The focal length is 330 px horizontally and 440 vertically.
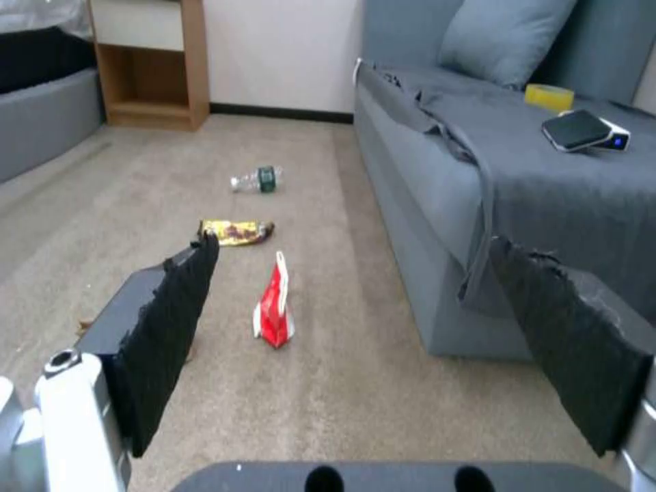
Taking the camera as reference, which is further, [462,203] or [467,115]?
[467,115]

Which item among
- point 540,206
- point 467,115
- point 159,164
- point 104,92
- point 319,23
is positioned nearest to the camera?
point 540,206

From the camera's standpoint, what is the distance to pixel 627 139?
2.092 ft

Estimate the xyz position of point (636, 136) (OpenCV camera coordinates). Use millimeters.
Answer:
(677, -185, 734)

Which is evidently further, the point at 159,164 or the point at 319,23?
the point at 319,23

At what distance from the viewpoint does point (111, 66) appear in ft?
5.10

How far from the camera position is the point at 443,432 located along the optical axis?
1.831ft

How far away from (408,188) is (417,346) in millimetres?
255

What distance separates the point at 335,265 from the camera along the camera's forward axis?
88.7cm

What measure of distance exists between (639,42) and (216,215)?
4.361 feet

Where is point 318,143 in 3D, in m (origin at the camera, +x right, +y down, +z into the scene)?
(-0.057, -0.386, 1.654)

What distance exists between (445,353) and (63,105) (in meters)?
1.50

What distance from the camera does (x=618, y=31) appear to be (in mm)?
988

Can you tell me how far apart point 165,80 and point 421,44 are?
1.35 m

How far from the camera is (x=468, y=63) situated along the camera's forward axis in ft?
4.42

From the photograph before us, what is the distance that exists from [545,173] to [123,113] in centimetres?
173.8

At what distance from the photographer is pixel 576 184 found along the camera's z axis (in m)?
0.50

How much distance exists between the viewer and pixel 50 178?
43.38 inches

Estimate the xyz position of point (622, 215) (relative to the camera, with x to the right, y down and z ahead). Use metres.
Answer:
(0.445, -0.037, 0.505)

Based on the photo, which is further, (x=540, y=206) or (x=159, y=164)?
(x=159, y=164)

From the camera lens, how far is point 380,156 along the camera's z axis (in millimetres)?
1084

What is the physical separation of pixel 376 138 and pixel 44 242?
38.02 inches

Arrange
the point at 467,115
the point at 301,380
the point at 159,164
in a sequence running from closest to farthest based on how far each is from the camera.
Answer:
the point at 301,380
the point at 467,115
the point at 159,164
